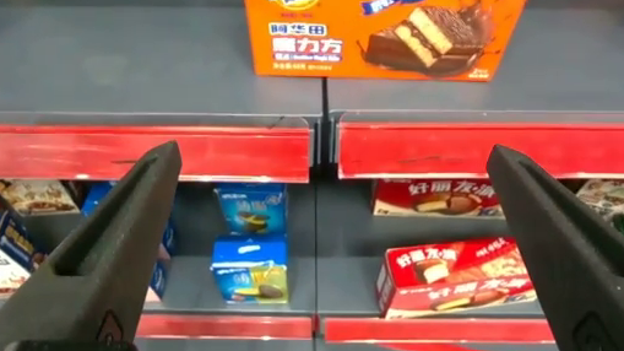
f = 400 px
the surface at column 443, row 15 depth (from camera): 0.27 m
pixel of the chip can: can't see any chip can
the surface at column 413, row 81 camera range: 0.32 m
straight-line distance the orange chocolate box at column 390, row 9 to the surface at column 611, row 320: 0.24 m
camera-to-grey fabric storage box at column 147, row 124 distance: not found
